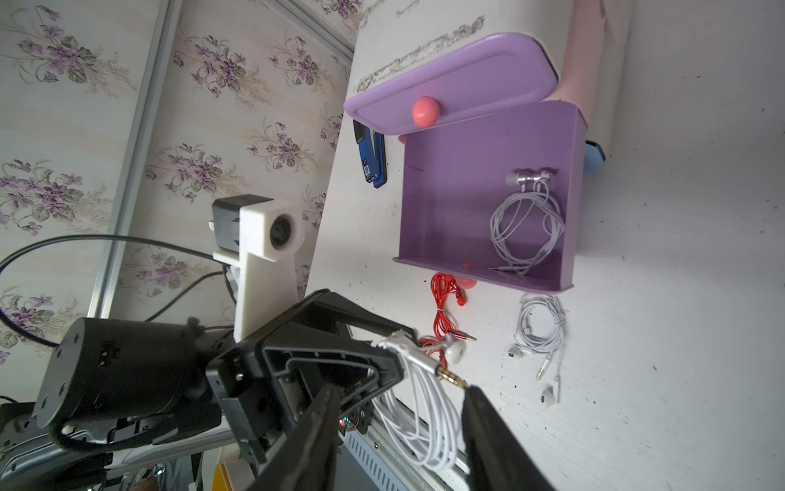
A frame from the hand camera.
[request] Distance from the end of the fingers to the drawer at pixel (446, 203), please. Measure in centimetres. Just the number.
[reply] 28.8
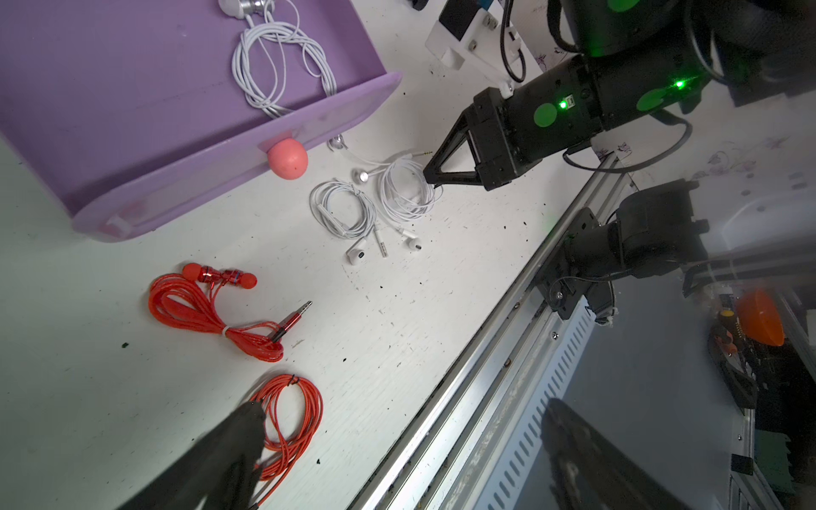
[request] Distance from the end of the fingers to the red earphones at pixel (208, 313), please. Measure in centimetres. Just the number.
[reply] 17.6
